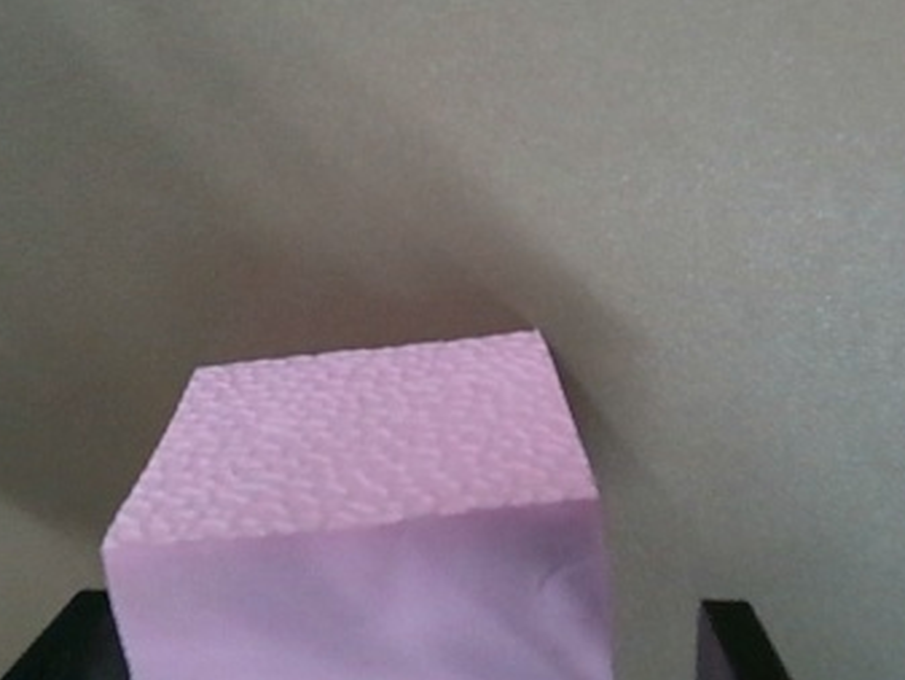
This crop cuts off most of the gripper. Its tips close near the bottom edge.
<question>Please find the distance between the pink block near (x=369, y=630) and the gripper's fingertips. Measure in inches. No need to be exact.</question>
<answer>2 in</answer>
